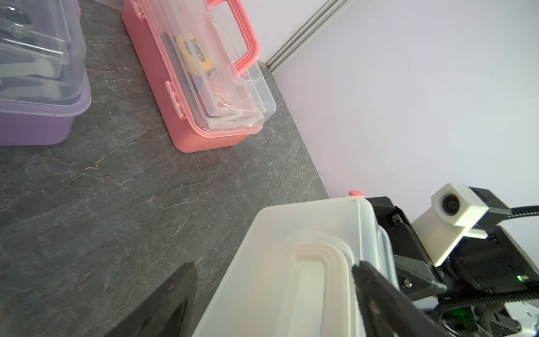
Sideways adjustment for the lid at <59, 75> in centimetres? Tell me briefly.
From here, 16.0 centimeters left.
Which way is the pink toolbox at <193, 39>, left or right of the gripper jaws? Answer in a sentence.
The answer is left.
In the wrist cam view, is the lid at <59, 75> up or down from where the gripper points, and by how much in centimetres? Tell me briefly.
Around 8.1 centimeters up, I think.
How far forward along the gripper's axis does the pink toolbox at <193, 39> sit relative to the gripper's fingertips in centimetres? Tell me briefly.
The pink toolbox at <193, 39>: 24.5 centimeters.
